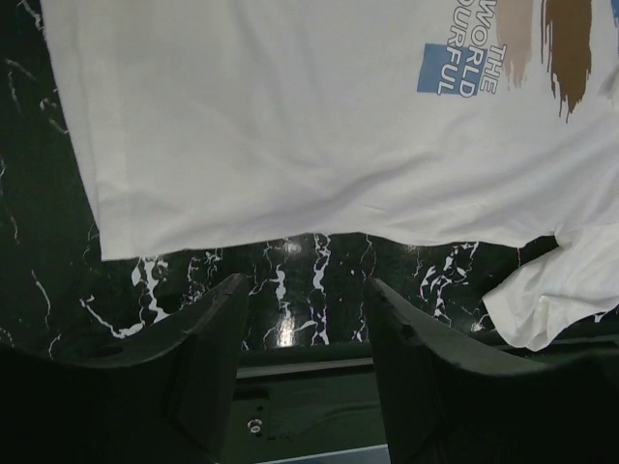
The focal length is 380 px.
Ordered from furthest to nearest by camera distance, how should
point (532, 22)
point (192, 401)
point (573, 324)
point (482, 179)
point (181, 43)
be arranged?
point (573, 324) > point (482, 179) > point (532, 22) > point (181, 43) > point (192, 401)

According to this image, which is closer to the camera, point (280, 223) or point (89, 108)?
point (89, 108)

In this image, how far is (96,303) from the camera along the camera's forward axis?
293mm

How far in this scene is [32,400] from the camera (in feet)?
0.133

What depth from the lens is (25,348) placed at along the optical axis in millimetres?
298

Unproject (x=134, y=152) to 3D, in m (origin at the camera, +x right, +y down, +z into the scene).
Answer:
(-0.116, -0.055, 0.248)

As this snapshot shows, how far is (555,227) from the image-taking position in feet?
1.153

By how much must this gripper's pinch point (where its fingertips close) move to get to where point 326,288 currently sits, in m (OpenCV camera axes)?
(0.016, 0.028, 0.186)

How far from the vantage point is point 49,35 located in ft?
0.693

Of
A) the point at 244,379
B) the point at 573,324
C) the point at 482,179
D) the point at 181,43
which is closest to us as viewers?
the point at 181,43

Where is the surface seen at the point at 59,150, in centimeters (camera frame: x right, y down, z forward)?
(-16.2, -5.5, 24.0)

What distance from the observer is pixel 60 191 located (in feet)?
0.825

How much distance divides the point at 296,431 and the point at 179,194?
0.956 feet

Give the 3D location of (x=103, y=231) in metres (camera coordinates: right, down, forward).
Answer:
(-0.141, -0.003, 0.254)

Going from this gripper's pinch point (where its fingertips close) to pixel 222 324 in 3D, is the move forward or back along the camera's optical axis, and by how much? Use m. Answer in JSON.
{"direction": "back", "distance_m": 0.040}

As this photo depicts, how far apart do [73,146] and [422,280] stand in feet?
0.982

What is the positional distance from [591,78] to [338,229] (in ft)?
0.764

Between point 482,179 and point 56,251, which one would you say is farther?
point 482,179

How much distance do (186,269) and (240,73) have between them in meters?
0.152

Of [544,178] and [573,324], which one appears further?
[573,324]

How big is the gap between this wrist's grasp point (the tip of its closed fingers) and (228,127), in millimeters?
148

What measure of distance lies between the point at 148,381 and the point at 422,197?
0.277 m

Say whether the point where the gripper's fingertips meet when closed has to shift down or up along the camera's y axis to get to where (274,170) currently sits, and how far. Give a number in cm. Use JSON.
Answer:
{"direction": "up", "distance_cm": 6.6}

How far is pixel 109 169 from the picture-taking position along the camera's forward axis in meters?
0.249

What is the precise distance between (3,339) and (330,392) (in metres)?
0.292

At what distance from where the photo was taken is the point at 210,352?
9.6 cm

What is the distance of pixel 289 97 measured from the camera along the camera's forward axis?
0.831 feet
